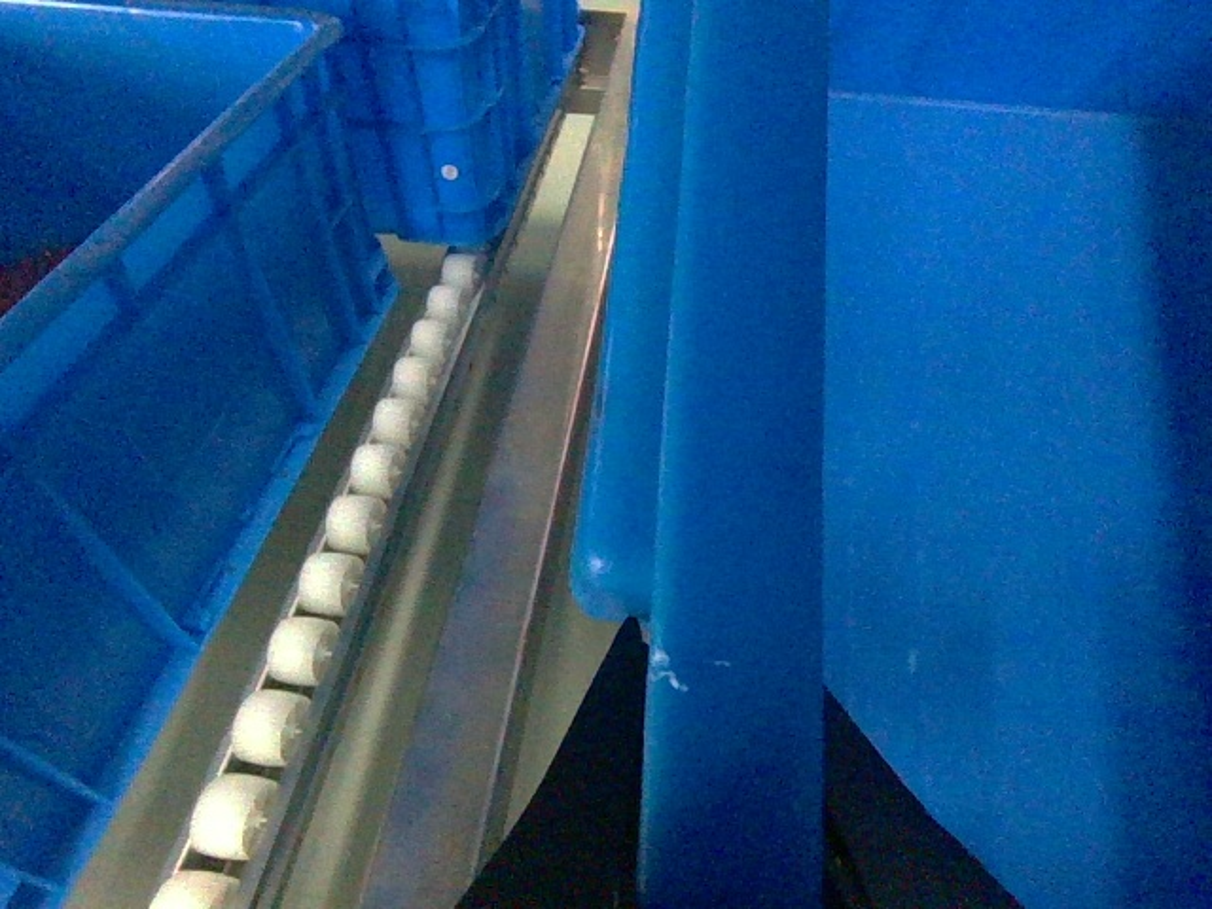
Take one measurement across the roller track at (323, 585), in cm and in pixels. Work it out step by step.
Actual span ≈ 3.1 cm
Edges: (300, 575), (362, 603)
Apparent span = sqrt((362 - 300)^2 + (603 - 575)^2) = 68 px
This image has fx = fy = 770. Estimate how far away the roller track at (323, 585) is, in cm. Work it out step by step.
Distance = focal length * actual span / apparent span = 770 * 3.1 / 68 = 35.1 cm
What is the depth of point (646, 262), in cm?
9.0
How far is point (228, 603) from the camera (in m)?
0.347
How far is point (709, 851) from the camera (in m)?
0.060
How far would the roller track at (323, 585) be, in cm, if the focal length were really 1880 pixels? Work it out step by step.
Distance = focal length * actual span / apparent span = 1880 * 3.1 / 68 = 85.7 cm
